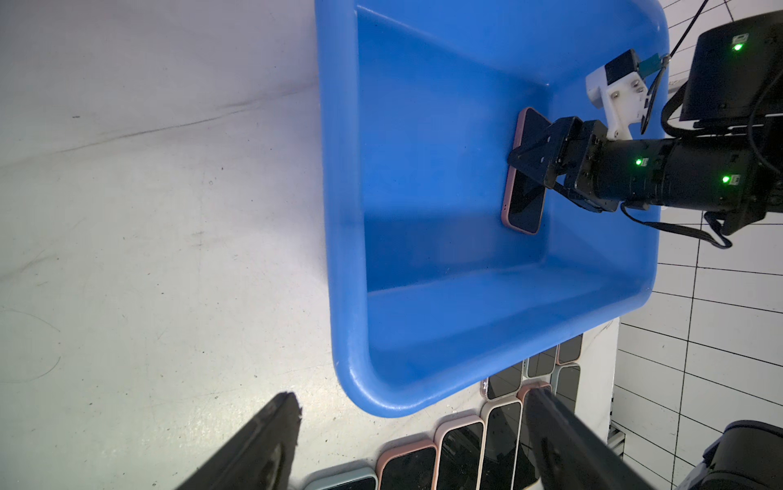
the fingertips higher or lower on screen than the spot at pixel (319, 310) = lower
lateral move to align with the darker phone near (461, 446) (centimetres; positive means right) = 7.4
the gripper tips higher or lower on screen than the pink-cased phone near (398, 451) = higher
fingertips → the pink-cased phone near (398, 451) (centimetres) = 25.5
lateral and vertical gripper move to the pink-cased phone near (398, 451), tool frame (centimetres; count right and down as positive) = (-0.4, 23.1)
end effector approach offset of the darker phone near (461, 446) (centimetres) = 14.0
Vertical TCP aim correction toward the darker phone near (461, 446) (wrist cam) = down
